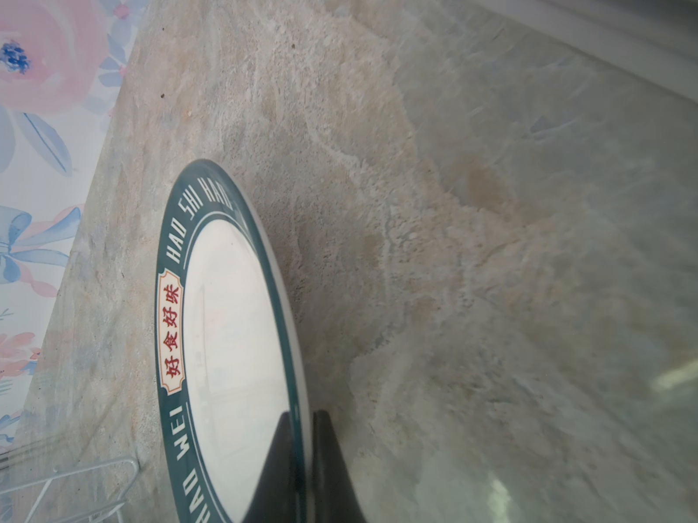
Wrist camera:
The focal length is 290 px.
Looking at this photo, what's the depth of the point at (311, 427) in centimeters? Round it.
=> Around 8 cm.
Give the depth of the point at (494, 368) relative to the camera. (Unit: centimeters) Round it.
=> Around 11 cm.
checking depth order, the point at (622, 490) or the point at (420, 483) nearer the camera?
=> The point at (622, 490).
